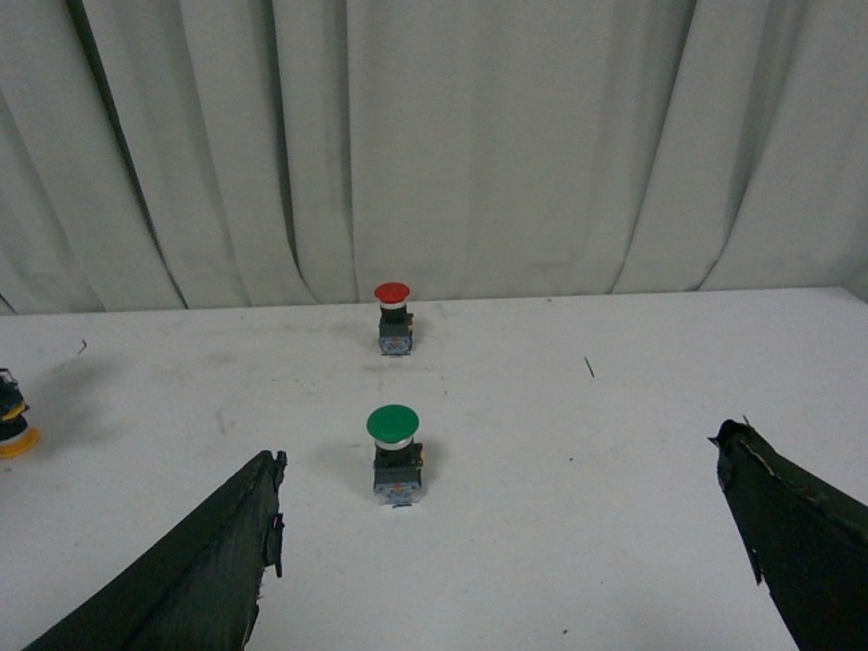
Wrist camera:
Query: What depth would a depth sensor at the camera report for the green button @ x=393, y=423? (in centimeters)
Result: The green button @ x=393, y=423 sits about 39.7 centimetres away.
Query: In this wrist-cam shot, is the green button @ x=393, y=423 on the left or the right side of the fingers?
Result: Left for the green button @ x=393, y=423.
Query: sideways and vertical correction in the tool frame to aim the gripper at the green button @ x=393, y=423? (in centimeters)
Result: Move 3.9 centimetres to the left and 18.8 centimetres down.
